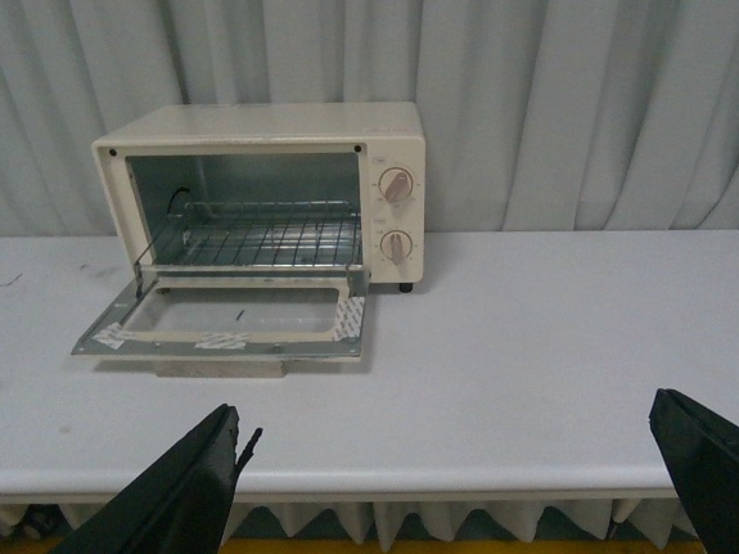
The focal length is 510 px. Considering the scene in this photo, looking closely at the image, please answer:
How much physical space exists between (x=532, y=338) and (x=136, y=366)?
43.2cm

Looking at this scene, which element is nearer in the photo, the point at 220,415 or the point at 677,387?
the point at 220,415

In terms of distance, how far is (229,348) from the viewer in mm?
512

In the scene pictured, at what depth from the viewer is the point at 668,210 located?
0.76 meters

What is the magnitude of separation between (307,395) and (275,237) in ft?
0.95

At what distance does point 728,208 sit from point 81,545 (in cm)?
91.7

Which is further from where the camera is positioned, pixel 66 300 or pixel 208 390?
pixel 66 300

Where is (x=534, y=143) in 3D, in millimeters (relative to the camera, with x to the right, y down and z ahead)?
(230, -187, 712)

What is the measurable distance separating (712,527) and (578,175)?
72.2 cm

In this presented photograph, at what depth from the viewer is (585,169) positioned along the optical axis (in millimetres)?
746

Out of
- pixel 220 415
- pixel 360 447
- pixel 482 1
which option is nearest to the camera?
pixel 220 415

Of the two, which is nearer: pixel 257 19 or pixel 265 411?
pixel 265 411

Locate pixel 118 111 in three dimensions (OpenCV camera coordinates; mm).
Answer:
(-337, -223, 700)

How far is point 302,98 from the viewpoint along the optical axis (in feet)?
2.28

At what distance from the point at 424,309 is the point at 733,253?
1.665 feet

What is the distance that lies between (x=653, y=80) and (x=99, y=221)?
846mm

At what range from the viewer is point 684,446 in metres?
0.09

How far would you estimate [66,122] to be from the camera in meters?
0.74

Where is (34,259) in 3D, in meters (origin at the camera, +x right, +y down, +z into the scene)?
(-0.517, -0.028, 0.798)

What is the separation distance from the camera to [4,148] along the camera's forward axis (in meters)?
0.76

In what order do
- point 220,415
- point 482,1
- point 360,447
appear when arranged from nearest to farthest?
point 220,415 < point 360,447 < point 482,1

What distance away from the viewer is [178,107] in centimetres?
69.2

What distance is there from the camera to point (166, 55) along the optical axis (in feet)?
2.23
